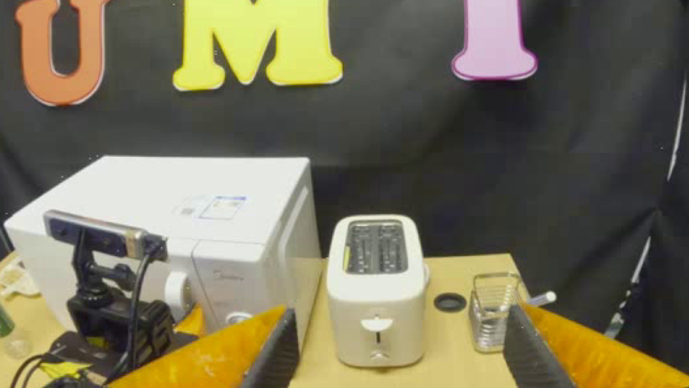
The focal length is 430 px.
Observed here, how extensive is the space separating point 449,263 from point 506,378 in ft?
1.00

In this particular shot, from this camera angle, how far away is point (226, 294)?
0.44 metres

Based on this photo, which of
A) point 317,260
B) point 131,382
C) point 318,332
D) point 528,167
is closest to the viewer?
point 131,382

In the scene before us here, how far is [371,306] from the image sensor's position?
471mm

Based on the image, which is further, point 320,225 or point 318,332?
point 320,225

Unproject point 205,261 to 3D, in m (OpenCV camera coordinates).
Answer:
(-0.146, 0.083, 0.418)

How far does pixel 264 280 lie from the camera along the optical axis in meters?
0.43

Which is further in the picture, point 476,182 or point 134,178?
point 476,182

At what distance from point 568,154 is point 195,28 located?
842mm

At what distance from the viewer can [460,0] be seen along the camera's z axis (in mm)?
691

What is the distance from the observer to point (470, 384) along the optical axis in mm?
481

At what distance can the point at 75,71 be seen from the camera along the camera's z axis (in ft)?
2.60

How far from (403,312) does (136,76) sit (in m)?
0.76

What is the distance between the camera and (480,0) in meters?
0.68

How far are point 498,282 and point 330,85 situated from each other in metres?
0.52

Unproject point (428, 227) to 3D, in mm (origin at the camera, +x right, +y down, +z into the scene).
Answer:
(180, 86, 889)

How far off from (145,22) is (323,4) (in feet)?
1.28

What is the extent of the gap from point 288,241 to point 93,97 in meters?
0.68

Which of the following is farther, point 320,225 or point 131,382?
point 320,225

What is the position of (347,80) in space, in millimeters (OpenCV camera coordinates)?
(3, -250, 783)

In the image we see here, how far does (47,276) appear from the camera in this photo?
48.9cm

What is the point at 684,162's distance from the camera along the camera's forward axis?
26.78 inches

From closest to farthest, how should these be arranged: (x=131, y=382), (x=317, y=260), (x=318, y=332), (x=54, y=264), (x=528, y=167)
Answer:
1. (x=131, y=382)
2. (x=54, y=264)
3. (x=318, y=332)
4. (x=317, y=260)
5. (x=528, y=167)
